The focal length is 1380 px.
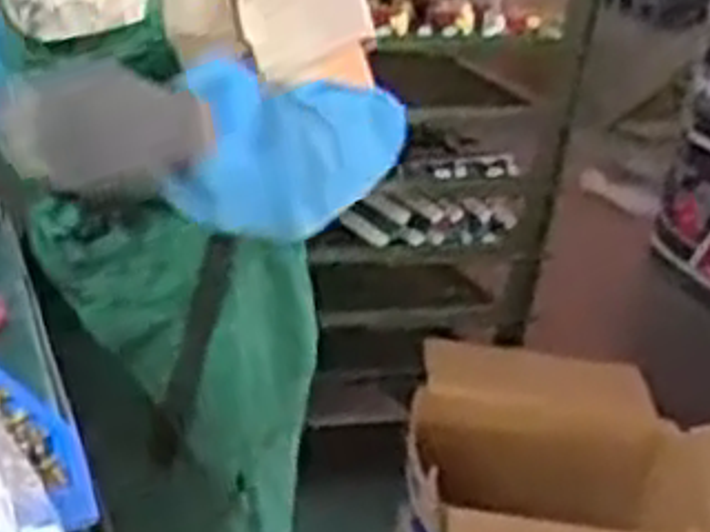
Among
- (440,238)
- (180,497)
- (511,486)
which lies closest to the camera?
(180,497)

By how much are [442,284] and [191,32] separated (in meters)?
1.533

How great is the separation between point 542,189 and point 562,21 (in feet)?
1.002

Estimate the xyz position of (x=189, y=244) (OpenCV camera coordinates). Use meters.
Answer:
(-0.158, -0.021, 1.323)

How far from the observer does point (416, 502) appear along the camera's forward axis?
6.756 ft

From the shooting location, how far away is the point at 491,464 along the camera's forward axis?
229.7cm

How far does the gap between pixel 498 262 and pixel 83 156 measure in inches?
67.82

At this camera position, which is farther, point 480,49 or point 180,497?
point 480,49

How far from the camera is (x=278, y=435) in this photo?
137.7 cm

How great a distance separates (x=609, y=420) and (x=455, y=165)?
0.557m

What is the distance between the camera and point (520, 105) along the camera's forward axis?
2589mm

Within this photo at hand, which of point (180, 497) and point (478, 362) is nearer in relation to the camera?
point (180, 497)

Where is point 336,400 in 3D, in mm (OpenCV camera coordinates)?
(-38, 276, 2853)

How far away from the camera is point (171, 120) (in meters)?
1.040

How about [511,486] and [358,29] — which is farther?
[511,486]

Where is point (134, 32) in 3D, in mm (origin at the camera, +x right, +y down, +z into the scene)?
(-193, -205, 1213)

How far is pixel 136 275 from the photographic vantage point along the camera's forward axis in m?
1.342

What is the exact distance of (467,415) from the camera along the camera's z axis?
229.4cm

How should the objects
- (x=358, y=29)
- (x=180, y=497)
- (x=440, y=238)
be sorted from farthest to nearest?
(x=440, y=238), (x=180, y=497), (x=358, y=29)

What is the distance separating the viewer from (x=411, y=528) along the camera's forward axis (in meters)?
2.098

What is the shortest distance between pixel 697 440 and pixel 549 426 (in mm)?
222

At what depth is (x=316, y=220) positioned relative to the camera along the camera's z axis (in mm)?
1127

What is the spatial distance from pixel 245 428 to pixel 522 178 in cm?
135.3
